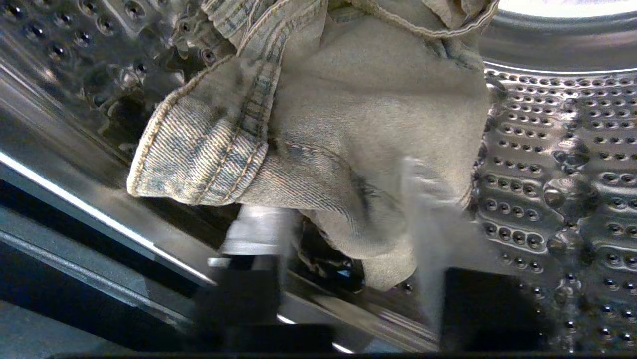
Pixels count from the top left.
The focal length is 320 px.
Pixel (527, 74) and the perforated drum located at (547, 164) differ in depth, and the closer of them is the perforated drum located at (547, 164).
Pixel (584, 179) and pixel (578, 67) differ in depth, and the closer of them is pixel (584, 179).
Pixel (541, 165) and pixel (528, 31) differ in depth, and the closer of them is pixel (541, 165).
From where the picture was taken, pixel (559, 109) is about 33.0 centimeters away.
